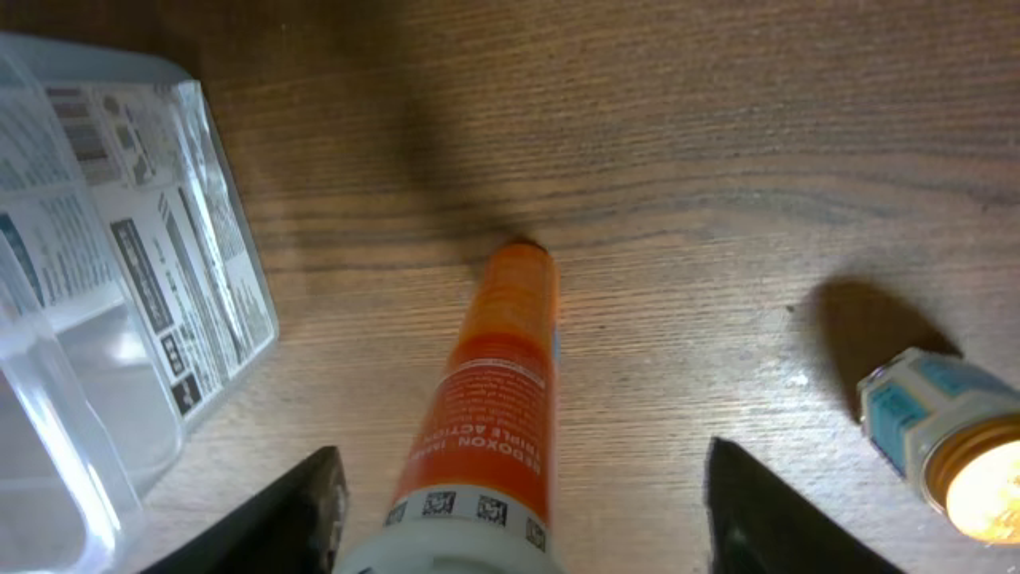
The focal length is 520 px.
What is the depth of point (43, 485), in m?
0.149
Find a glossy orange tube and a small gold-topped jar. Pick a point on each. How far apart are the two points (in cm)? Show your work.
Glossy orange tube: at (486, 401), depth ~ 9.3 cm
Small gold-topped jar: at (941, 439), depth ~ 15.4 cm
Gap in the image plane ~ 13.7 cm
Depth gap = 15.4 - 9.3 = 6.1 cm
Total distance = sqrt(gap in the image plane**2 + depth gap**2) = sqrt(13.7**2 + 6.1**2) = 15.0 cm
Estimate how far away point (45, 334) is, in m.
0.105
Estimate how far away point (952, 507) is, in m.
0.151
